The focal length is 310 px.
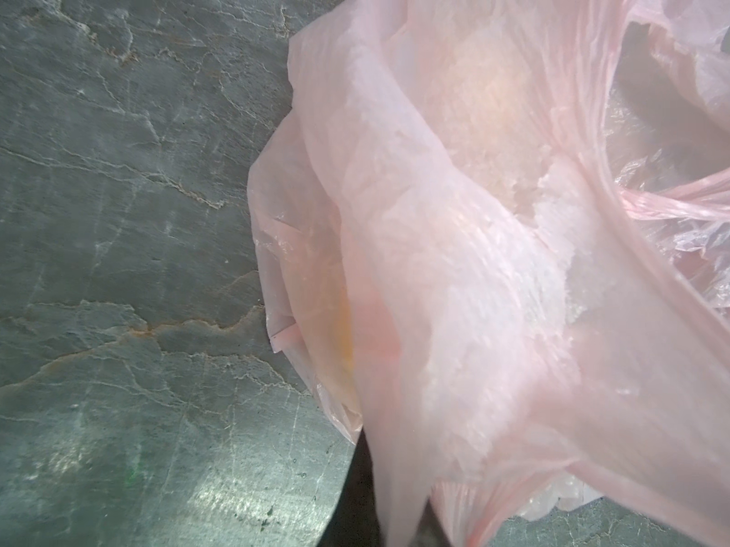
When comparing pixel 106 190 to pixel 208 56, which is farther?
pixel 208 56

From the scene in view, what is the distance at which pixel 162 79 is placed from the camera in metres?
0.17

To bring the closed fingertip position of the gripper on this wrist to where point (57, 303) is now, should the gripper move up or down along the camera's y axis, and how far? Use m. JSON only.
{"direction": "up", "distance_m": 0.035}

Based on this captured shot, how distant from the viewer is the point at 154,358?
0.500 ft

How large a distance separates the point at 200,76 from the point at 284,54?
5.4cm

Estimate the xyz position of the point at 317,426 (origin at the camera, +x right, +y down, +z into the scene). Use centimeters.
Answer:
(-2.6, 8.0, 17.8)

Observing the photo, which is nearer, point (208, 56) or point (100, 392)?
point (100, 392)

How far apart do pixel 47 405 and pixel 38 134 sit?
0.360 ft

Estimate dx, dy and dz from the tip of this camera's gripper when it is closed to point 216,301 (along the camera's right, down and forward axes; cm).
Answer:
(-8.2, -3.4, 6.9)

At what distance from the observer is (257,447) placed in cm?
16.5

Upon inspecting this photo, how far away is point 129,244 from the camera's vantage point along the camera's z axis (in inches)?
6.03

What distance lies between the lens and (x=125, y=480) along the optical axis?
0.473 ft

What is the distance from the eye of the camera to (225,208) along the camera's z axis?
0.17 metres

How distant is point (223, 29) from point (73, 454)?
0.698 ft

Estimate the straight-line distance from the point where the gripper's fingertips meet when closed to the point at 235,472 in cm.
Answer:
10.4

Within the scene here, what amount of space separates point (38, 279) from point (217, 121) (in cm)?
10.5

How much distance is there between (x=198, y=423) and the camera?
0.513 ft

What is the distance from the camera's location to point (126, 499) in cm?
14.4

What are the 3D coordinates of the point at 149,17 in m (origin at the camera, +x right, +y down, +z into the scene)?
(-0.115, -0.129, 0.167)

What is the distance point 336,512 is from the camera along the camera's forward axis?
7.1 cm

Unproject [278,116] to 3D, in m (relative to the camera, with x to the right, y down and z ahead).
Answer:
(-0.052, -0.090, 0.189)

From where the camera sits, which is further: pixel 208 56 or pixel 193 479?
pixel 208 56

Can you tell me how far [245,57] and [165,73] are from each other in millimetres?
45

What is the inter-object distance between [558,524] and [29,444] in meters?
0.33
